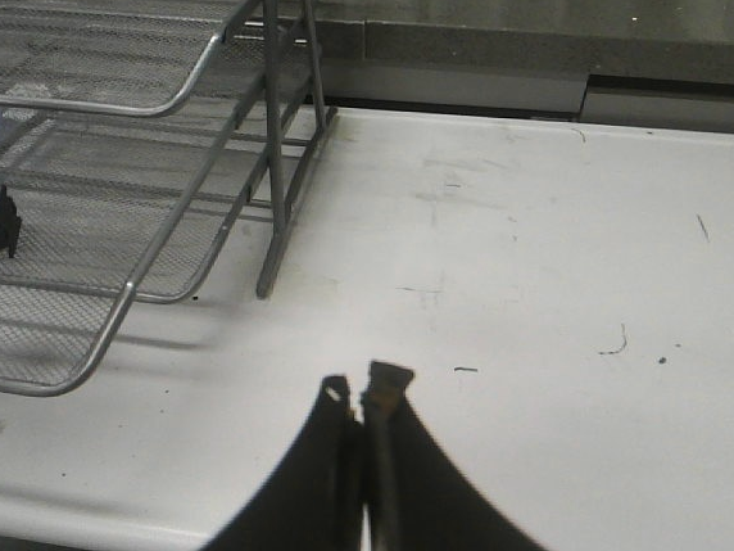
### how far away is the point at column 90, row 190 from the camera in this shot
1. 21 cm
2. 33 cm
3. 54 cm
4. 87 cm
3.

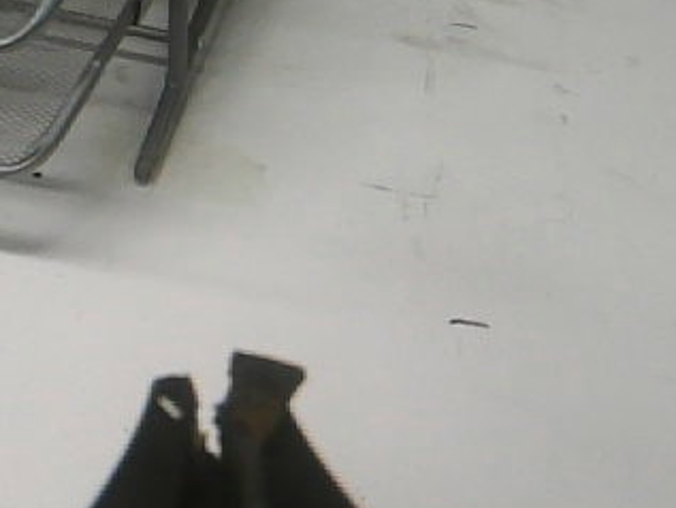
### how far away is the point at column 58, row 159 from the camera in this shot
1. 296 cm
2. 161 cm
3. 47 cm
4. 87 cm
3.

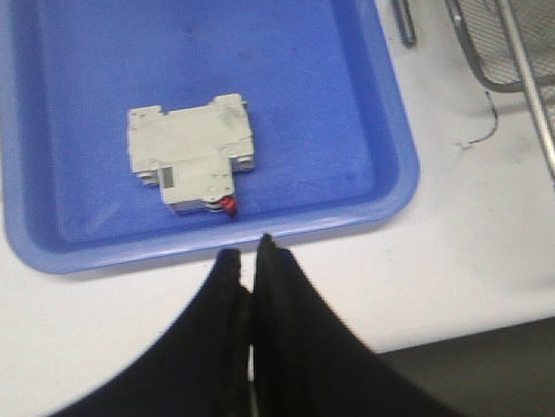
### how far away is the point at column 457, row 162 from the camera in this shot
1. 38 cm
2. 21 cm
1.

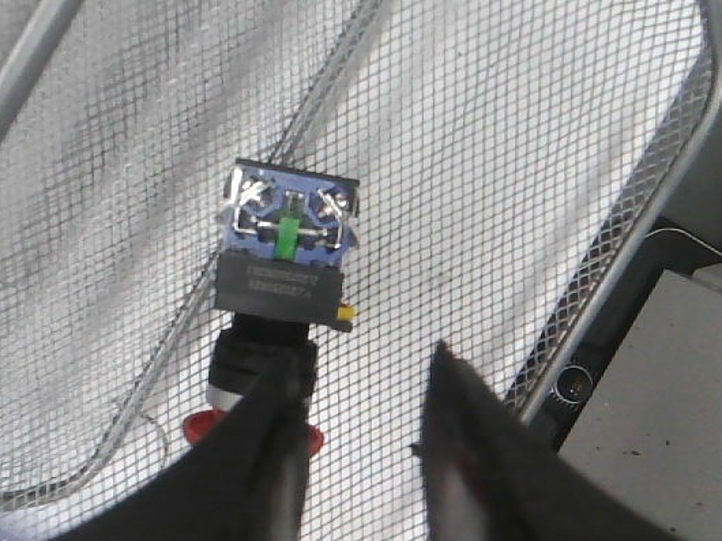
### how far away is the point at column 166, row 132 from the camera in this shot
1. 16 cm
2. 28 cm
2.

